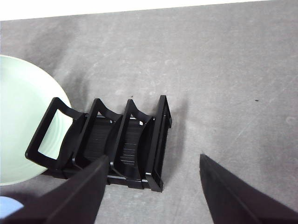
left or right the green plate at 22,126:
left
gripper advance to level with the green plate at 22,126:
8.9 inches
